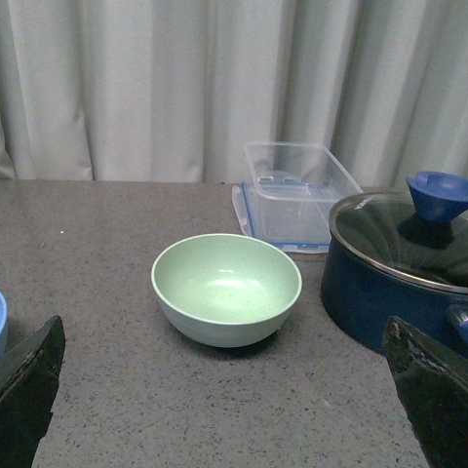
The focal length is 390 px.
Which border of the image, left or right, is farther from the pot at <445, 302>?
Left
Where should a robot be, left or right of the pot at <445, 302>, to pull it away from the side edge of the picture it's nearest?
Left
